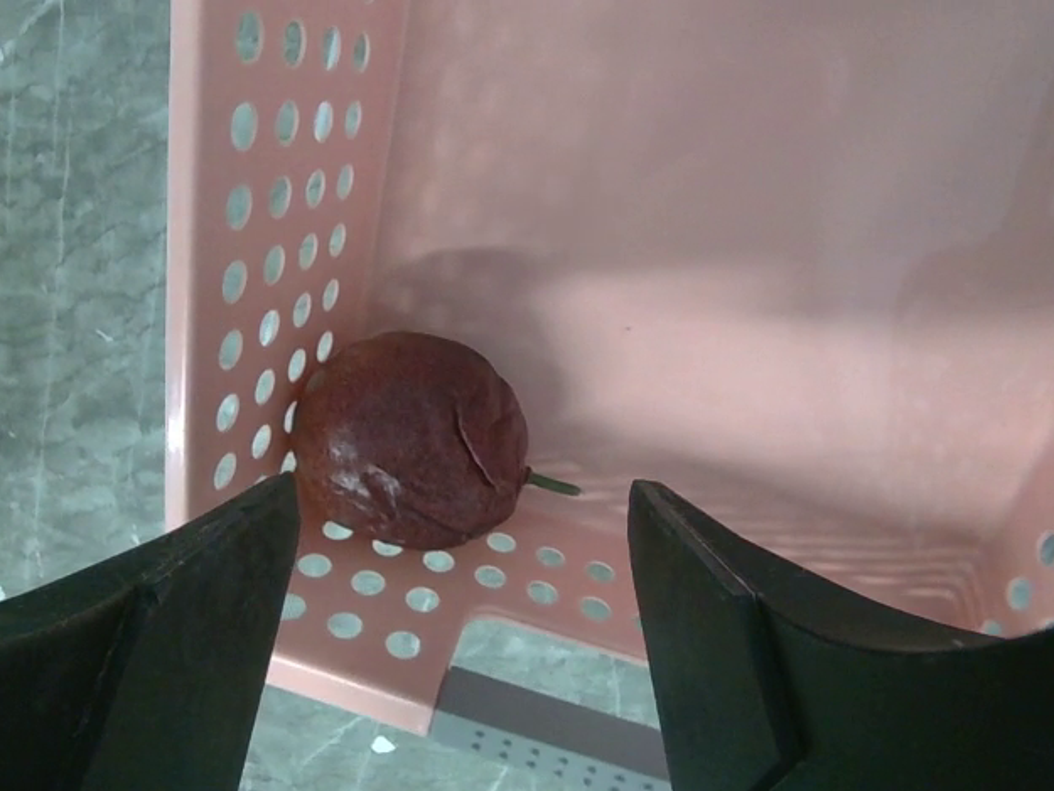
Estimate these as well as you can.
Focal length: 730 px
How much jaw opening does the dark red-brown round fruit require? Close to 6.1cm.
